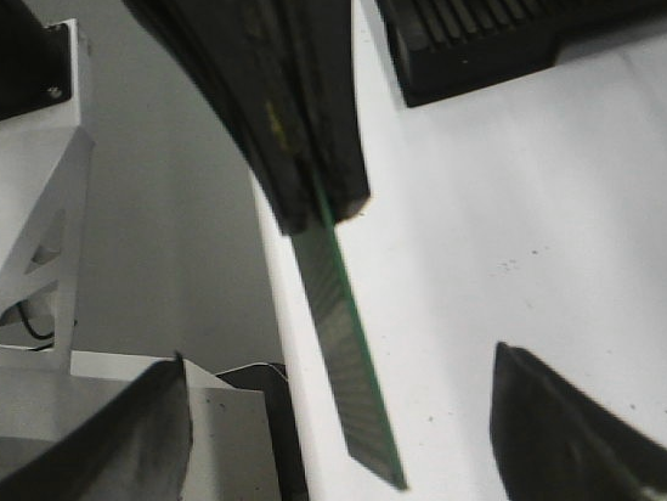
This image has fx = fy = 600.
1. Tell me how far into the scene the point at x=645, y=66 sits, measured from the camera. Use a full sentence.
The estimated depth of the point at x=645, y=66 from the camera is 35.6 centimetres.
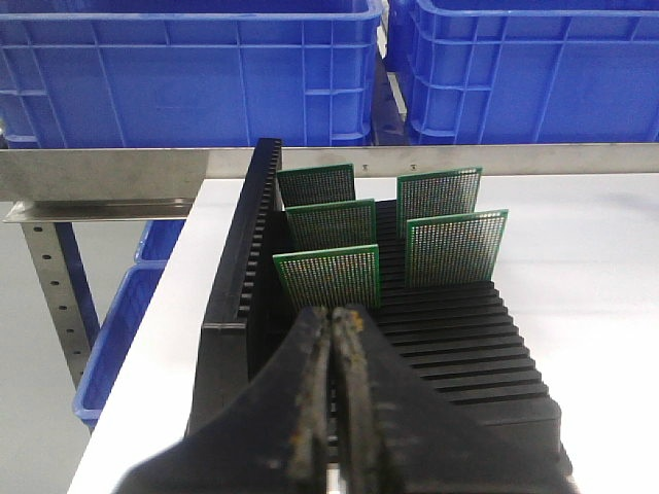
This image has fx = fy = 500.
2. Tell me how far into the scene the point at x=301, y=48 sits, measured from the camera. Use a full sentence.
The estimated depth of the point at x=301, y=48 from the camera is 51.0 centimetres.
